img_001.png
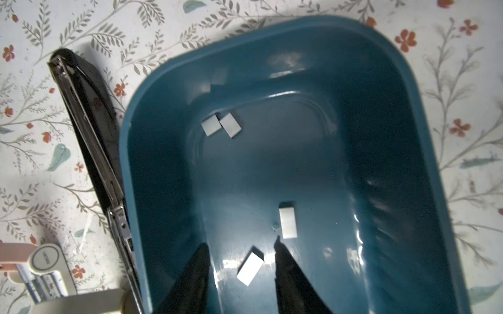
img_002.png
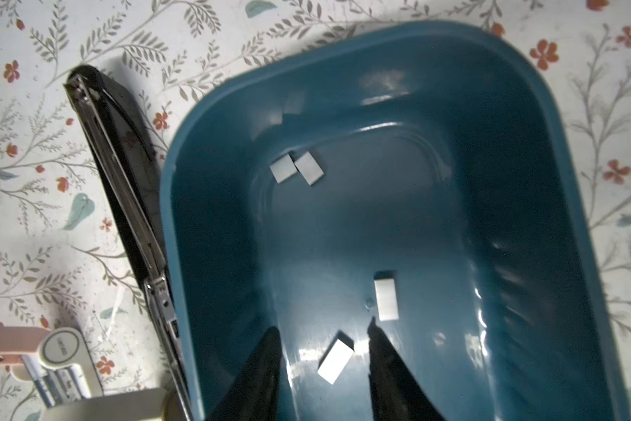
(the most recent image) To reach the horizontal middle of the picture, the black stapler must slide right.
